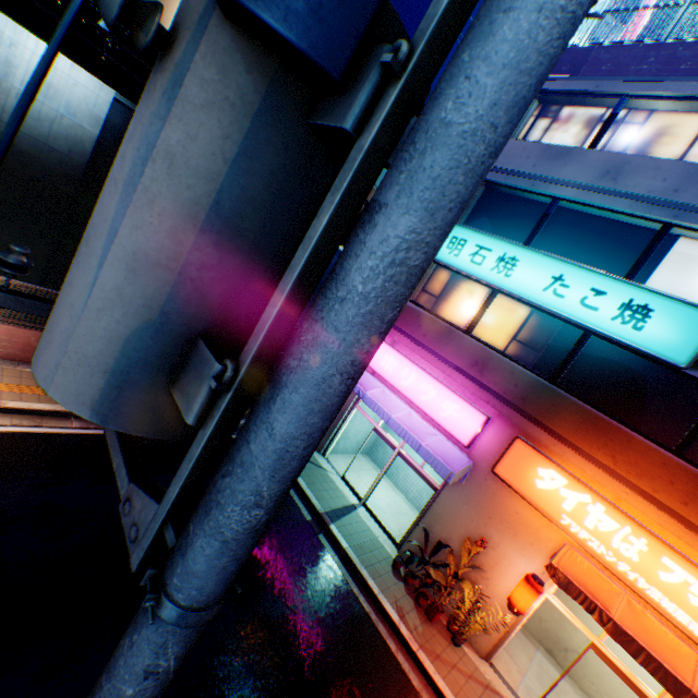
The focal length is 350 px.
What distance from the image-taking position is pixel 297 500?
1079cm

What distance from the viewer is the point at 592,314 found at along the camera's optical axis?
8.64 meters

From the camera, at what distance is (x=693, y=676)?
6.30 m

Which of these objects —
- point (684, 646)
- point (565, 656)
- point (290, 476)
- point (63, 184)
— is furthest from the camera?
point (63, 184)

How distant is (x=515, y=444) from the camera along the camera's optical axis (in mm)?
9258

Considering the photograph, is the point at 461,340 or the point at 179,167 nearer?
the point at 179,167

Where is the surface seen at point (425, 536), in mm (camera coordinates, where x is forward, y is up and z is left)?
(9914, -5313, -2184)

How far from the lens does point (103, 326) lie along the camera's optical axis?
113cm

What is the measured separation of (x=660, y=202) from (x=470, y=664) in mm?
12062

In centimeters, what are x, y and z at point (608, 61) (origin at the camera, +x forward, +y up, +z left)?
(984, 811, -731)

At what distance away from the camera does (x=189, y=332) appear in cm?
118

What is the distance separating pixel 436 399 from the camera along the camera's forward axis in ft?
35.7

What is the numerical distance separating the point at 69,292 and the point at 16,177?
2098 cm

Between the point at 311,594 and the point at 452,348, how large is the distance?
297 inches

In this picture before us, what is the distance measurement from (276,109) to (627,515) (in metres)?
10.0

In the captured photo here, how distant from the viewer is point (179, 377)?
1205mm

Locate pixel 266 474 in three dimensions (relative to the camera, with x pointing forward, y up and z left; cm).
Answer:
(87, -31, 21)

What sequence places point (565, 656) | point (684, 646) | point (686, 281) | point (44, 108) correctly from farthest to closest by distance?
point (44, 108) > point (565, 656) > point (686, 281) > point (684, 646)

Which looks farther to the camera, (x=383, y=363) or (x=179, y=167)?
(x=383, y=363)

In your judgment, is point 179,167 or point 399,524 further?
point 399,524

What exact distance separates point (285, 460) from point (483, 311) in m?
10.8

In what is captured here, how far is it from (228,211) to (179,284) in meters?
0.28

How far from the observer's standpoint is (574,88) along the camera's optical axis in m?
10.2
